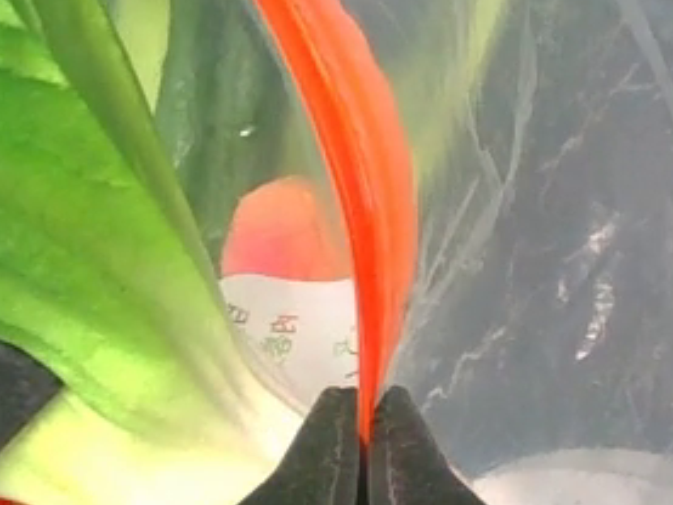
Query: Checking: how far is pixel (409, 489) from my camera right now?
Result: 10.4 cm
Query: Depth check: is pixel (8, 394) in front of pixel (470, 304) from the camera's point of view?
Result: yes
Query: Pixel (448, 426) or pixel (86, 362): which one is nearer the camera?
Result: pixel (86, 362)
